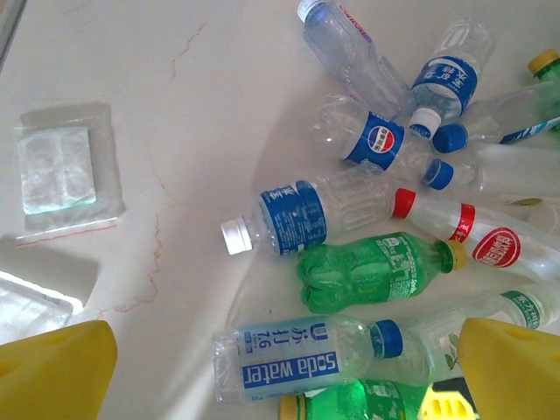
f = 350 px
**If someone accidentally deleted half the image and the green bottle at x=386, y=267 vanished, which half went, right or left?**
right

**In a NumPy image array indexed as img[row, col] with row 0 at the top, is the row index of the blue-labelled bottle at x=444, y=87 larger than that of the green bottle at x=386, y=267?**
no

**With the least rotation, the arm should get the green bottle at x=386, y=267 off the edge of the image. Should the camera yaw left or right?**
left

